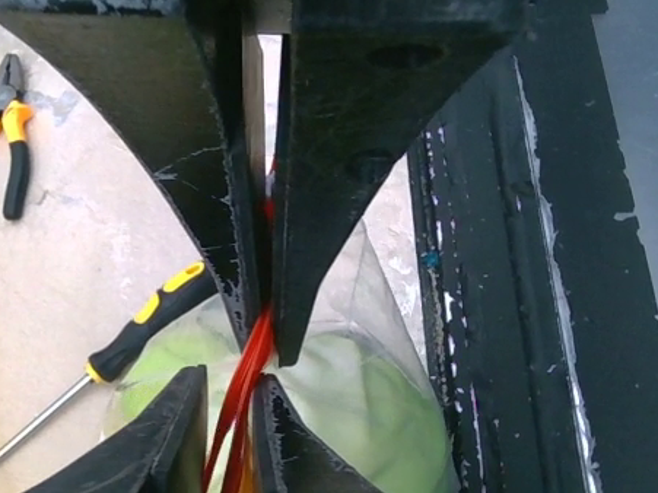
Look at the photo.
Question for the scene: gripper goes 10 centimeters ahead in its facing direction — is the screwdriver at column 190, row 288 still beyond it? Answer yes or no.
yes

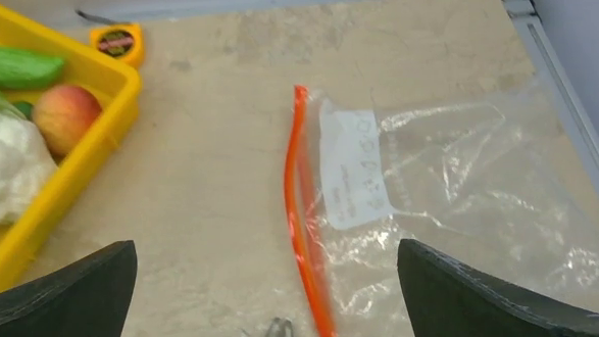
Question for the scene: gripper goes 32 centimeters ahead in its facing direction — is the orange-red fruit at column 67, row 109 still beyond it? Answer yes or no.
no

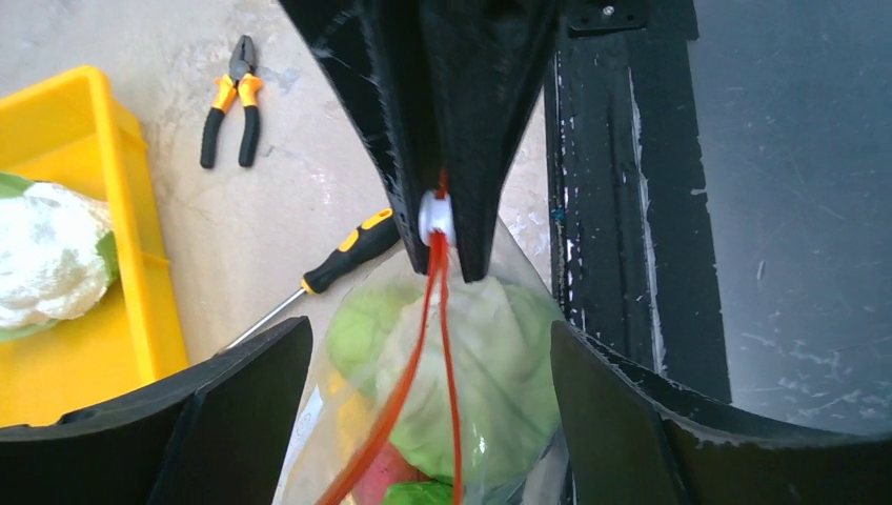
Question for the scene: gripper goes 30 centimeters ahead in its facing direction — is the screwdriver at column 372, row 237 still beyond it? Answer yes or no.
no

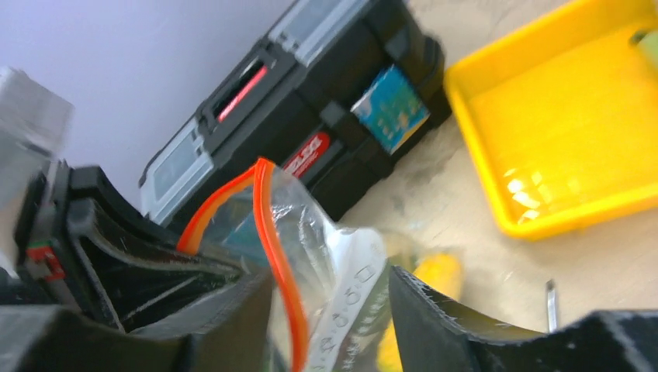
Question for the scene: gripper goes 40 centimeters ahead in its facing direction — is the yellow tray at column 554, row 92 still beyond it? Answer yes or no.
no

